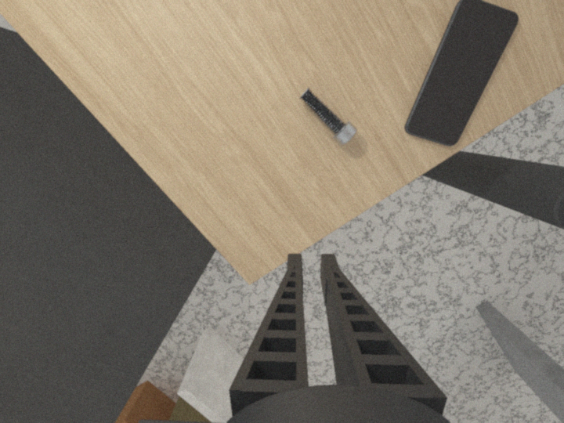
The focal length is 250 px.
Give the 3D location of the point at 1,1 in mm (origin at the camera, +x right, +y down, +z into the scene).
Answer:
(-354, -264, 312)

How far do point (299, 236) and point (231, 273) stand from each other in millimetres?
1176

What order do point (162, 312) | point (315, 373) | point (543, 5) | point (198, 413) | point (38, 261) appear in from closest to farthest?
1. point (543, 5)
2. point (38, 261)
3. point (162, 312)
4. point (198, 413)
5. point (315, 373)

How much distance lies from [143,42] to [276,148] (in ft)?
0.71

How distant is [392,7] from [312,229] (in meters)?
0.31

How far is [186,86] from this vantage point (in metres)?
0.34

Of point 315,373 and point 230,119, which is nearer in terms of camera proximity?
point 230,119

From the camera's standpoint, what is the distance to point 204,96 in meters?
0.34

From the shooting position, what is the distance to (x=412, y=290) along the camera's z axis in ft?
4.88

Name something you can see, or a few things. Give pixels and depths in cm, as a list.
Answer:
- phone (460, 70): 31.5 cm
- bolt (330, 118): 32.5 cm

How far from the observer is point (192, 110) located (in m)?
0.35

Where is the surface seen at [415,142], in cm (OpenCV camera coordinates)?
(19.0, -9.8, 35.3)

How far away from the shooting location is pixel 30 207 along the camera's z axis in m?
0.45

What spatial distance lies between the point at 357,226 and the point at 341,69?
1123 mm

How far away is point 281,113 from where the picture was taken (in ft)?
1.14

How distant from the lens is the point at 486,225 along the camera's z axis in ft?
4.39

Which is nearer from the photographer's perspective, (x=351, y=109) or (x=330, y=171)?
(x=351, y=109)

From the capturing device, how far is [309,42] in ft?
1.04
